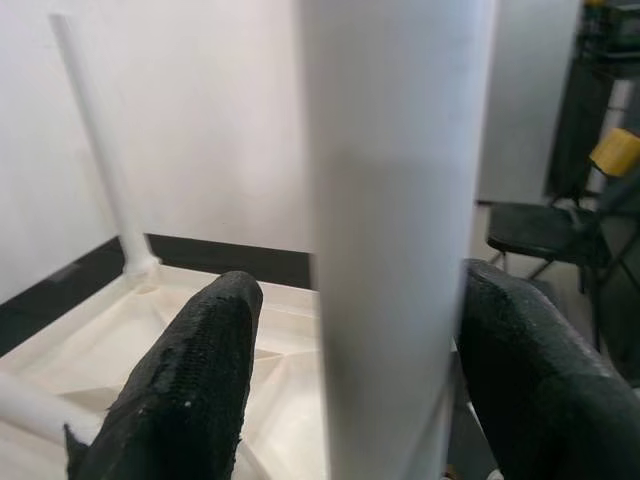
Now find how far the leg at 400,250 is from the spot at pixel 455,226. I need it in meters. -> 0.010 m
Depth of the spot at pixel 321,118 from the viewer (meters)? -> 0.068 m
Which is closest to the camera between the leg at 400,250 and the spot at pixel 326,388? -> the leg at 400,250
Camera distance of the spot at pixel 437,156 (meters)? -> 0.066 m
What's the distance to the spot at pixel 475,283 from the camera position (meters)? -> 0.081 m
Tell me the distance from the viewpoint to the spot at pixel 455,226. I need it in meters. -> 0.071 m
